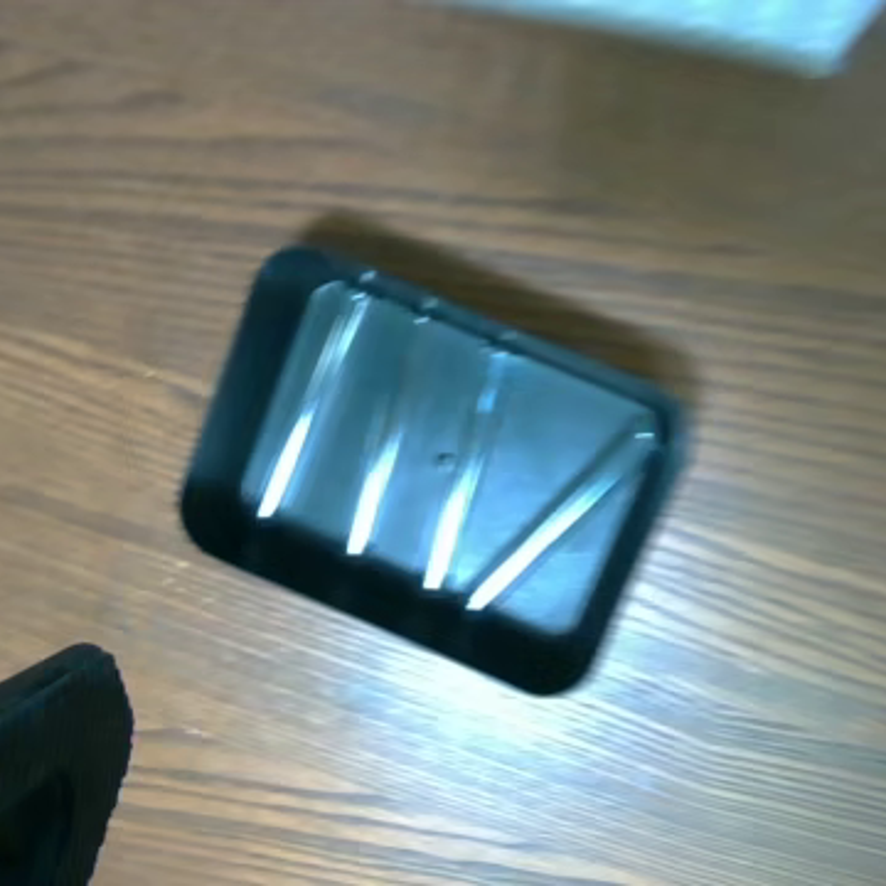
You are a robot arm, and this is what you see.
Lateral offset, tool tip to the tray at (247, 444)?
Around 119 millimeters left.
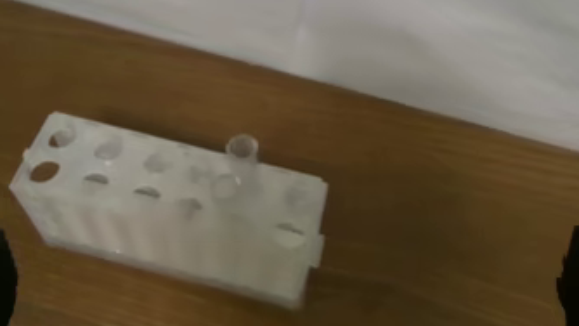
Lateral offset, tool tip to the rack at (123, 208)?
Around 96 millimeters left.
